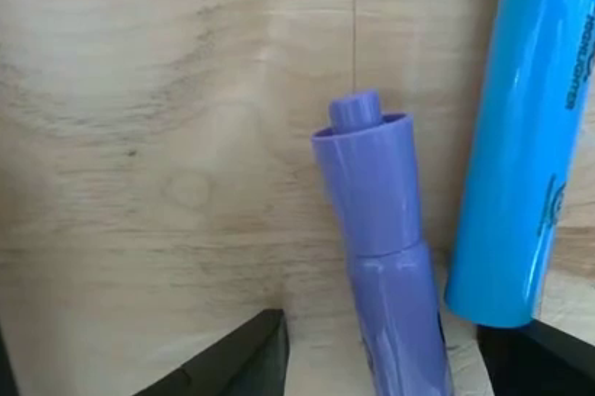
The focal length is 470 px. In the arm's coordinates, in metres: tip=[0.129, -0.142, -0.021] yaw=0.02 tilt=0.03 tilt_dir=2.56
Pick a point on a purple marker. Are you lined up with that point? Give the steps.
Purple marker: at (386, 286)
Spot straight below the gripper: (379, 319)
Error right in the image: about -0.001 m
Error up in the image: about 0.020 m
Image right, in the arm's axes = (cos(yaw), sin(yaw)) = (cos(0.02), sin(0.02)) = (1.000, 0.020)
Image up, in the arm's axes = (-sin(yaw), cos(yaw)) = (-0.020, 1.000)
Move = error right * image right + error up * image up = -0.001 * (1.000, 0.020) + 0.020 * (-0.020, 1.000) = (-0.001, 0.020) m
New position = tip + move = (0.129, -0.142) + (-0.001, 0.020) = (0.128, -0.122) m
Length of the move = sqrt((-0.001)^2 + 0.020^2) = 0.02002 m
Lined up (within 0.02 m)? 0.02002 >= 0.02, so no
